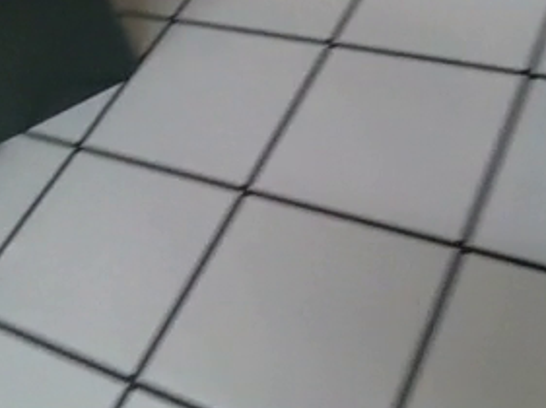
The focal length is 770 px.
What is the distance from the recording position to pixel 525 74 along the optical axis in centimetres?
35.9

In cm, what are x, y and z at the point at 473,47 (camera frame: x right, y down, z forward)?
(9.7, -7.6, 37.6)

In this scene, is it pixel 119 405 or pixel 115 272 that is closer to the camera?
pixel 119 405

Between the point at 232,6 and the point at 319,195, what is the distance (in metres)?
0.151

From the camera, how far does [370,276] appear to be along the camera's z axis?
30.9 centimetres

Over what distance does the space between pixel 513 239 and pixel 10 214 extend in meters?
0.233

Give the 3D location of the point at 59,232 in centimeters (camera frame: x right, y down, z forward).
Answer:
(-10.1, 1.3, 35.8)

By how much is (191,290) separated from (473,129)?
14.3cm

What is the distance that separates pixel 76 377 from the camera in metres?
0.308

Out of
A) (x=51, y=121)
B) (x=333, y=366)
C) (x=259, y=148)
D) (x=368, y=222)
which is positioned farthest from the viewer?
(x=51, y=121)

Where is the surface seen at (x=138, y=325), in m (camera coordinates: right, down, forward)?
(-0.056, 0.050, 0.318)

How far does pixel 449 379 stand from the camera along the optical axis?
0.910ft

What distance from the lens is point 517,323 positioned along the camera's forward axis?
0.936ft

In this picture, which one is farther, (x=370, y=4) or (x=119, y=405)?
(x=370, y=4)

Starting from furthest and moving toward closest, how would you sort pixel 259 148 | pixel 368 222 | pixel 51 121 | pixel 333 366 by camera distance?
pixel 51 121
pixel 259 148
pixel 368 222
pixel 333 366

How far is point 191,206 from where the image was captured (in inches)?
13.80

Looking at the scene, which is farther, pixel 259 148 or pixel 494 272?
pixel 259 148

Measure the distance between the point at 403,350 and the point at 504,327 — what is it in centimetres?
3.8

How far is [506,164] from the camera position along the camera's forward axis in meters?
0.330

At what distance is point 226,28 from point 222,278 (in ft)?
0.537

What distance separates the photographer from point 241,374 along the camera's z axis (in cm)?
29.5

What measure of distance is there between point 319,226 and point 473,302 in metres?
0.072

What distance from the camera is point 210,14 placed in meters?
0.435
